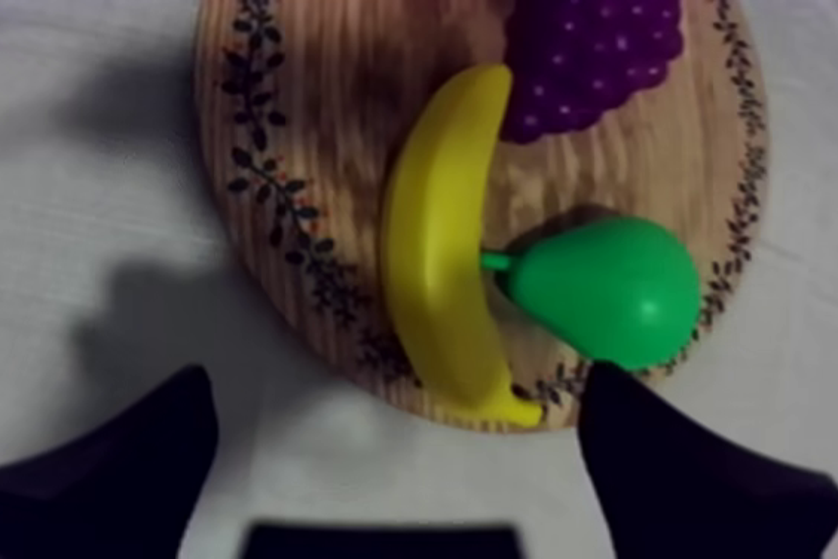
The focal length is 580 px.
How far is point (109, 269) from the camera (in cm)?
19.0
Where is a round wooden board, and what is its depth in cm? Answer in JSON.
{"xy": [323, 70], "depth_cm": 20.3}
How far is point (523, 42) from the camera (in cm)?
21.5
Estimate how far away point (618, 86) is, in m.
0.208
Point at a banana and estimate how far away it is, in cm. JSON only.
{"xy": [433, 222], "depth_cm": 18.7}
